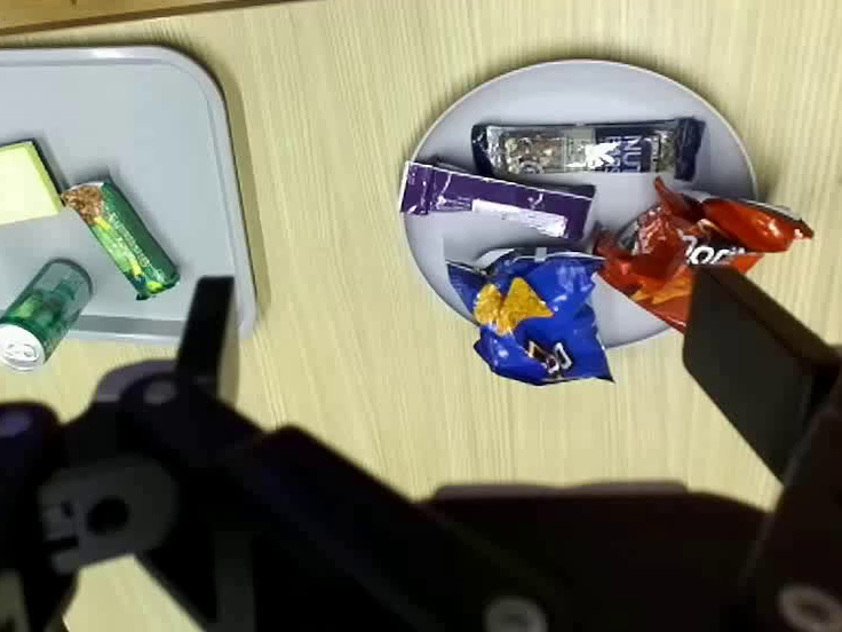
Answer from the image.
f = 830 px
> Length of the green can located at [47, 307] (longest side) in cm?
Roughly 11.3 cm
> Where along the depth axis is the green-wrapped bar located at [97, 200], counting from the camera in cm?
Roughly 74.0 cm
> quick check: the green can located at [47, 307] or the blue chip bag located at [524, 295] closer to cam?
The blue chip bag
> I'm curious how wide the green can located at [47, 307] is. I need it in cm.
Roughly 5.3 cm
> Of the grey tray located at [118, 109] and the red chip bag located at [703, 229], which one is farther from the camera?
The grey tray
